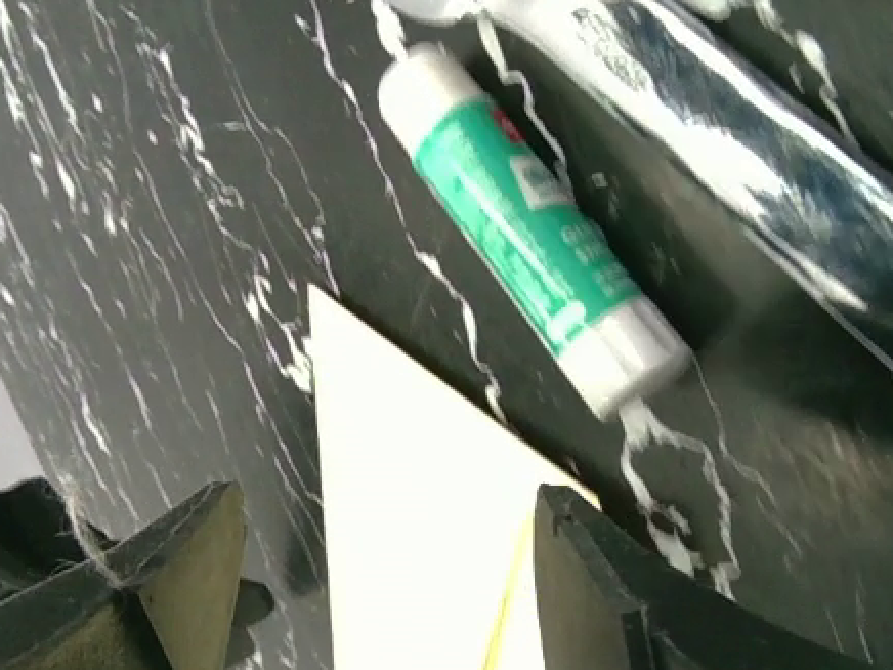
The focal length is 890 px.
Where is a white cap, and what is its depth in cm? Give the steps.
Pixel: (424, 82)
Edges: (388, 122), (458, 62)
Span in pixels = sqrt((458 - 388)^2 + (122 - 62)^2) = 92 px
Real span: about 1.8 cm
Depth = focal length * real span / span in pixels = 890 * 1.8 / 92 = 17.4 cm
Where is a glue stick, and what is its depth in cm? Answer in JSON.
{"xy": [617, 349], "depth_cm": 15.2}
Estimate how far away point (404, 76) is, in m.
0.169
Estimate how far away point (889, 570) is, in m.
0.140
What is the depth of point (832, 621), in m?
0.153
